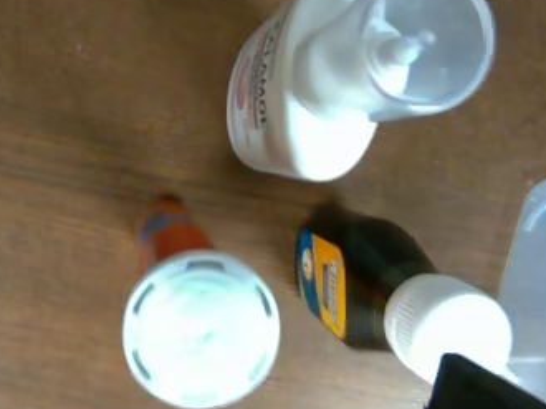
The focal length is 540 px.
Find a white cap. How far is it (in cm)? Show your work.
Pixel: (202, 323)
Endpoints: (123, 330), (278, 330)
Size in pixels = 278 - 123 = 155 px
Real size ~ 3.4 cm
Depth = focal length * real size / size in pixels = 540 * 3.4 / 155 = 11.8 cm
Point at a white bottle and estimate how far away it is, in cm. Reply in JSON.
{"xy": [371, 53], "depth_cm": 10.7}
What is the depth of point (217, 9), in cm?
24.5
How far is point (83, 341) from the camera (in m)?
0.252
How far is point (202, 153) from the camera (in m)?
0.250
